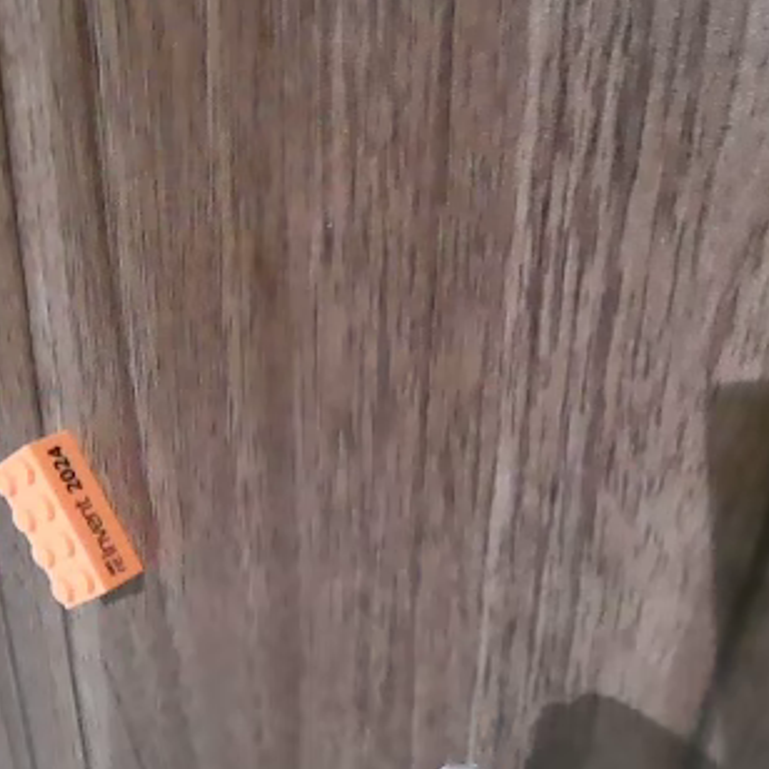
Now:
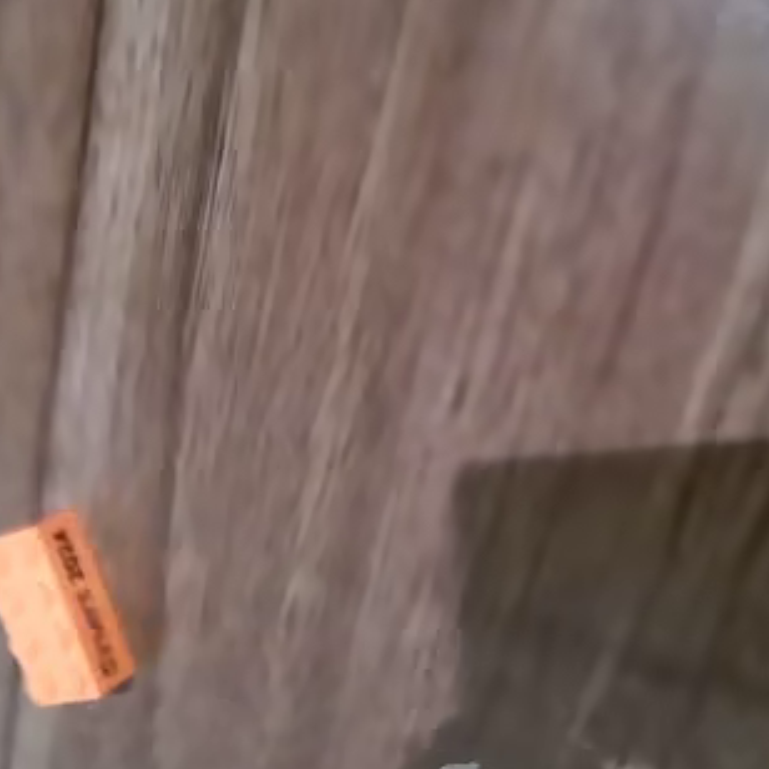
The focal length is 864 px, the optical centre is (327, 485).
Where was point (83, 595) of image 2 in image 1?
[82, 503]
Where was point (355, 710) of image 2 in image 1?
[312, 575]
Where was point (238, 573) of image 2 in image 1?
[197, 461]
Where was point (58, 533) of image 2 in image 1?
[53, 449]
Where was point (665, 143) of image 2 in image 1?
out of view
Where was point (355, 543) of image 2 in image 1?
[278, 411]
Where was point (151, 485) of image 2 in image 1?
[116, 394]
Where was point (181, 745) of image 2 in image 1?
[190, 634]
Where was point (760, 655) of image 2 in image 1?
[637, 449]
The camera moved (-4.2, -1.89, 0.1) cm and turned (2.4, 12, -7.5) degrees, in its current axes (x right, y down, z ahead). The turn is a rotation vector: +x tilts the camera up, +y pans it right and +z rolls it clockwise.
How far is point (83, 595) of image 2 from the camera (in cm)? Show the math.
Same point in image 1: (82, 503)
Lens distortion: small
Without the rotation = (82, 503) rotated by (-2.4, -12, 7.5) degrees = (-132, 495)
Shift in x = -132 − 83 = -215 px
Pixels from centre = -132 − 327 = -459 px
Depth = (focal length × move right − pixels from centre × move ahead) ÷ shift = (864 × (-4.2) − (-459) × 0.1) ÷ (-215) = (-3628.8 − (-45.9)) ÷ (-215) = -3582.9 ÷ (-215) = 16.7 cm
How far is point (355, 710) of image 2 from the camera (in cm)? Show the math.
Same point in image 1: (312, 575)
Lens distortion: small
Without the rotation = (312, 575) rotated by (-2.4, -12, 7.5) degrees = (113, 600)
Shift in x = 113 − 355 = -242 px
Pixels from centre = 113 − 327 = -214 px
Depth = (focal length × move right − pixels from centre × move ahead) ÷ shift = (864 × (-4.2) − (-214) × 0.1) ÷ (-242) = (-3628.8 − (-21.4)) ÷ (-242) = -3607.4 ÷ (-242) = 14.9 cm
